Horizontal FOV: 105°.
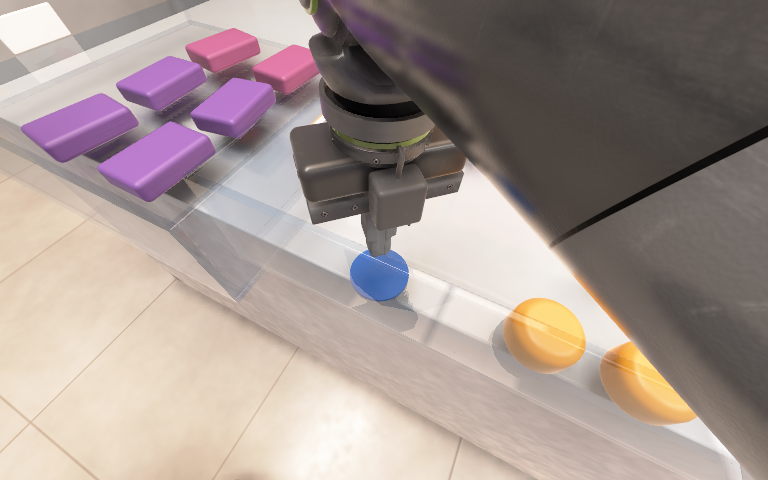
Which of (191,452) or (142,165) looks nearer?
(142,165)

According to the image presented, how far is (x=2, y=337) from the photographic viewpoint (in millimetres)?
1048

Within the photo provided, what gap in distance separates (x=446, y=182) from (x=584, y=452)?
520 millimetres

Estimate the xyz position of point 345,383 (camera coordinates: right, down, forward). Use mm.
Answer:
(-128, 478, 984)

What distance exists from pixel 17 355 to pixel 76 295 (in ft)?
0.765

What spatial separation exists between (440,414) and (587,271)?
2.869 feet

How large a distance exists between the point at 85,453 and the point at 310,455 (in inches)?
25.83

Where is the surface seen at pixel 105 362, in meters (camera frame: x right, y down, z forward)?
(-0.949, 0.418, 1.007)

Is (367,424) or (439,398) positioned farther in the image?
(367,424)

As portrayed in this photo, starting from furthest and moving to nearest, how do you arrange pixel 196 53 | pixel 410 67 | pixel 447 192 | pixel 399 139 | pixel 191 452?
pixel 191 452
pixel 196 53
pixel 447 192
pixel 399 139
pixel 410 67

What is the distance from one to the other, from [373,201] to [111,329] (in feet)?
4.493

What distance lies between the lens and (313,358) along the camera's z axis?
1027 millimetres

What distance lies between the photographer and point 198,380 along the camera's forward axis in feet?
3.217

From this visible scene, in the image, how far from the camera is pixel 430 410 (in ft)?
2.621

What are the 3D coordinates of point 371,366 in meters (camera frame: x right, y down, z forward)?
(-0.030, 0.306, 0.715)

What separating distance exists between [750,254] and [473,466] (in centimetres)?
109.7

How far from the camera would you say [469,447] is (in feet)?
2.919

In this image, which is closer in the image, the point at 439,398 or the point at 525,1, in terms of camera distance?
the point at 525,1

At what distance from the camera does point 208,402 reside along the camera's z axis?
0.944 metres

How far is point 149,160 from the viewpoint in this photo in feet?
1.256

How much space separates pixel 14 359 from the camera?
3.303 feet

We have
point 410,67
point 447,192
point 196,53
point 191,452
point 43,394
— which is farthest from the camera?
point 43,394

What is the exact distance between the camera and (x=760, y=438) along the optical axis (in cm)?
2.5
